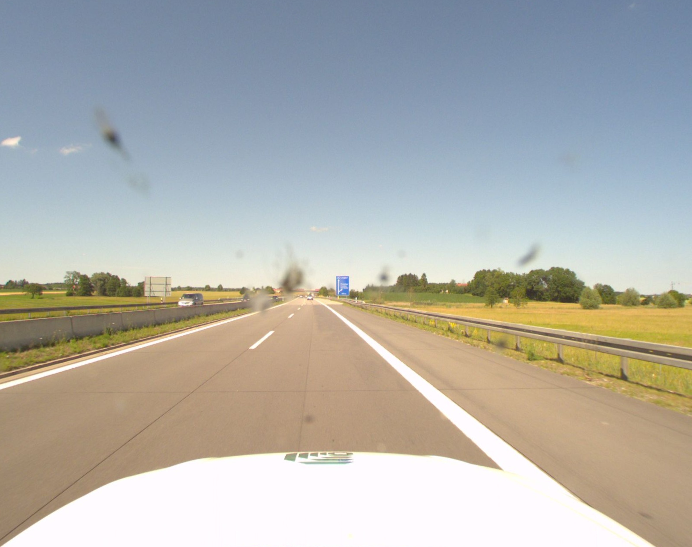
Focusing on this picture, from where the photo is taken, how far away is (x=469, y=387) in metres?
6.97

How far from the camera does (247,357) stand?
1028 cm

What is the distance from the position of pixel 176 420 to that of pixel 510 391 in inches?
192

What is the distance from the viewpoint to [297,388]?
267 inches

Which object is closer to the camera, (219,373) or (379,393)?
(379,393)

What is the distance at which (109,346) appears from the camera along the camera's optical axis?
1269 cm

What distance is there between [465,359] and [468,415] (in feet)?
15.3

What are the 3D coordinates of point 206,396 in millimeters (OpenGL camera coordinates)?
(-2136, -1858, -6188)

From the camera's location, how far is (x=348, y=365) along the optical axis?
9.09m

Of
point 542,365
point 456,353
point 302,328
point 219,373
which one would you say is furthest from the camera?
point 302,328

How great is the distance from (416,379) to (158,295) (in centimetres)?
5724

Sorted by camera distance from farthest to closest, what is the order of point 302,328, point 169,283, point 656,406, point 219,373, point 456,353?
1. point 169,283
2. point 302,328
3. point 456,353
4. point 219,373
5. point 656,406

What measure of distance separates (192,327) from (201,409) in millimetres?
16849

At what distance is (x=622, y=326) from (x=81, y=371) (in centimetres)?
6639

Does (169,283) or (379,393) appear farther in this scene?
(169,283)

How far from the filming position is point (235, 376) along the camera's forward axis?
786cm

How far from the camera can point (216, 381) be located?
287 inches

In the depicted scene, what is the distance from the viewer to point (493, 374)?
8.05 m

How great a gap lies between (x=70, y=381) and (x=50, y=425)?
3002 mm

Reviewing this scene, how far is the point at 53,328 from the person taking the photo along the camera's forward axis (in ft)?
39.2

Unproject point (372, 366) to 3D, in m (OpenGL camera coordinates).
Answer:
(0.53, -1.96, -8.95)

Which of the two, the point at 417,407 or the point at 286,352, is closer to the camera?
the point at 417,407

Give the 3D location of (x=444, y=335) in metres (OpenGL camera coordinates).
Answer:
(3.63, -2.31, -16.09)
